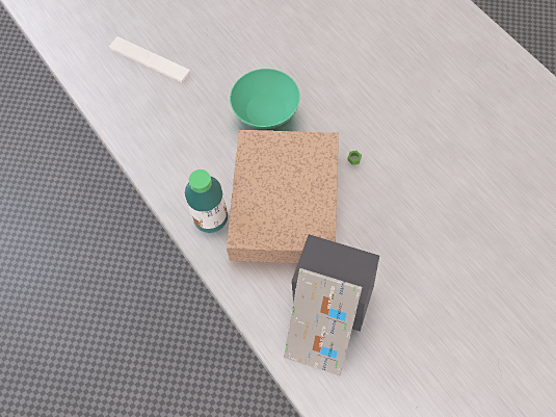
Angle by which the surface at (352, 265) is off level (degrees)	0
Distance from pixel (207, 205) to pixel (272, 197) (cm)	10.3
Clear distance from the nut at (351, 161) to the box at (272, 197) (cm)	1.6
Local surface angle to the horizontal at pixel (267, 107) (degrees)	0
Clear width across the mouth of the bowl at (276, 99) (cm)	10.8
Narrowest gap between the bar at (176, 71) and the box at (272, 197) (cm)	16.0
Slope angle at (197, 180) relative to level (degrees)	0
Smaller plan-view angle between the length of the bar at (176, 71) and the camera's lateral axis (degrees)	30
